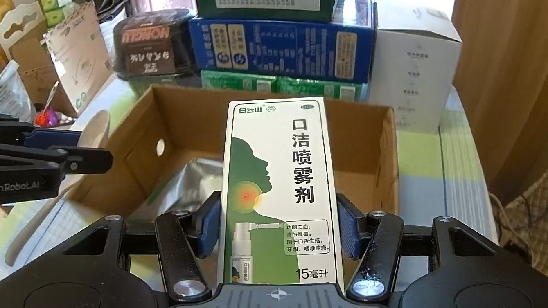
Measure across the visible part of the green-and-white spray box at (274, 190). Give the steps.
Real size ≈ 4.9 cm
Edges: (222, 189), (335, 192)
Size in the image = sqrt((335 - 222)^2 + (192 - 189)^2) = 113 px
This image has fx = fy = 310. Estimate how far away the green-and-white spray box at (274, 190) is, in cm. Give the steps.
Depth = focal length * real size / size in the image = 310 * 4.9 / 113 = 13.4 cm
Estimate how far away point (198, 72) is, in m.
0.494
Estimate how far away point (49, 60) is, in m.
0.861
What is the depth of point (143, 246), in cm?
8.3
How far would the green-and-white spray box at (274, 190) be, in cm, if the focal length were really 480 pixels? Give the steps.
Depth = focal length * real size / size in the image = 480 * 4.9 / 113 = 20.8 cm
